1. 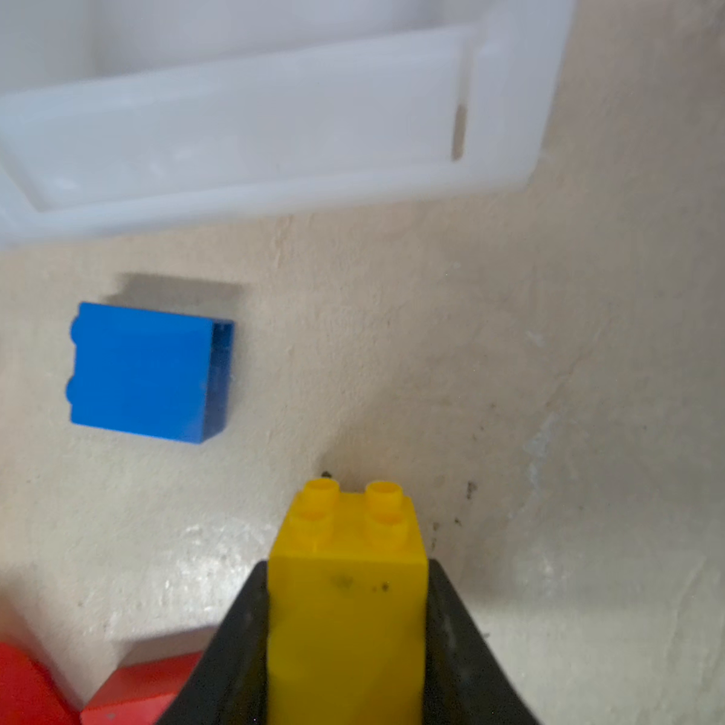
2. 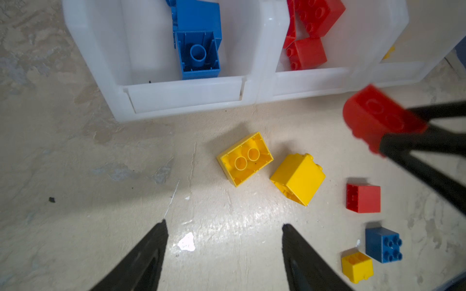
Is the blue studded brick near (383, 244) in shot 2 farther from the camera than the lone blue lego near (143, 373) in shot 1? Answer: yes
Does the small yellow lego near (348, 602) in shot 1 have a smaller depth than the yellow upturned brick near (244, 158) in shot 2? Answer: yes
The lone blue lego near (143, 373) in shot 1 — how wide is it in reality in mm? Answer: 42 millimetres
